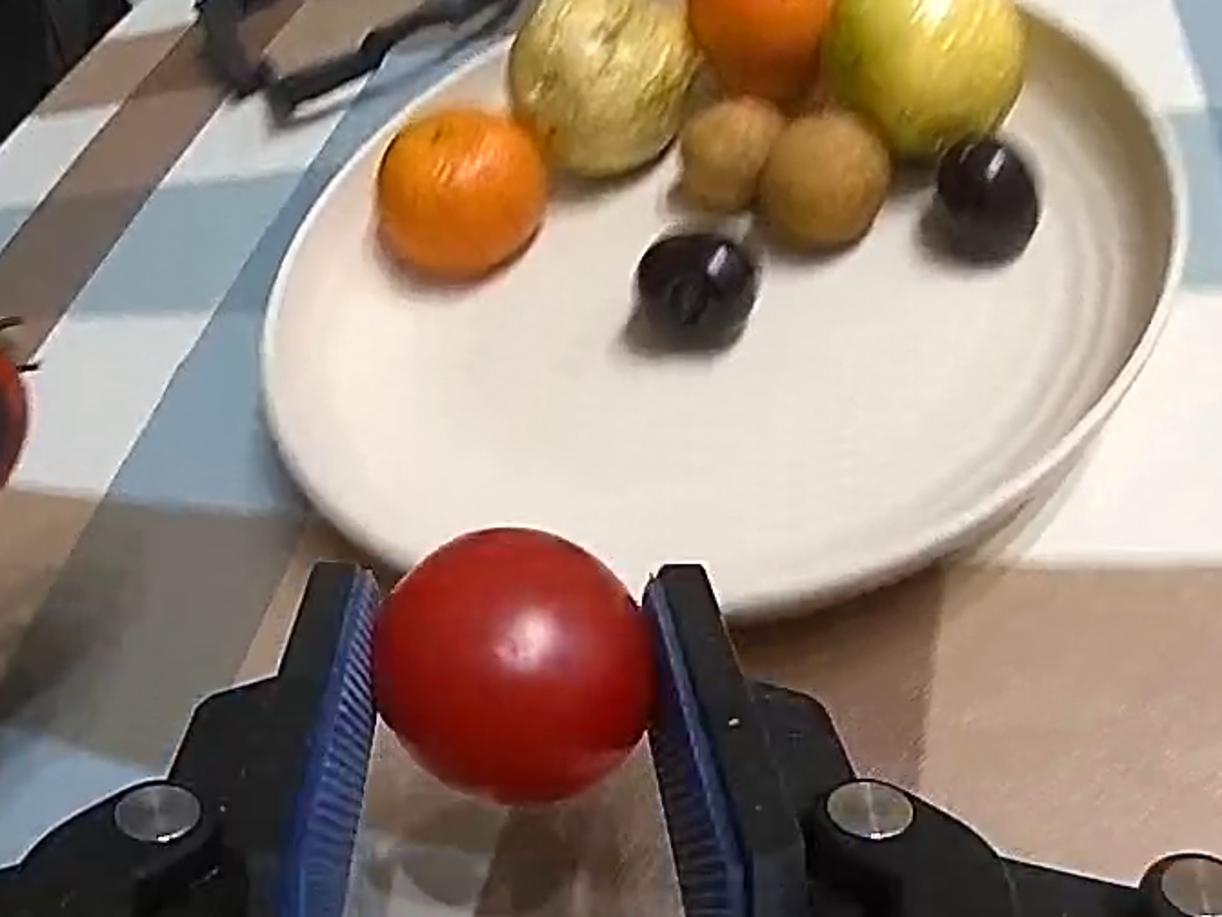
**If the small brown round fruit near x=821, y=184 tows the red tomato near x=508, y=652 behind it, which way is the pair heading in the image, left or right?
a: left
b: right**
b

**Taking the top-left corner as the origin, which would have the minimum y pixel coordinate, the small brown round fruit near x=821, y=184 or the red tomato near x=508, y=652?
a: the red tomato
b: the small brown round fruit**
b

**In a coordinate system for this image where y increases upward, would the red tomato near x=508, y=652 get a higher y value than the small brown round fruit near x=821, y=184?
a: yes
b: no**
b

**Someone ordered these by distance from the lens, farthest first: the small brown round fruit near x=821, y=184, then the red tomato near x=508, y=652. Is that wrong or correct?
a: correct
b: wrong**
a

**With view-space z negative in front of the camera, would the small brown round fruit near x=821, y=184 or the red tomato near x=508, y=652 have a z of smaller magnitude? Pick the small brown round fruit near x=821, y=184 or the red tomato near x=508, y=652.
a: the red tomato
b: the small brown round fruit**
a

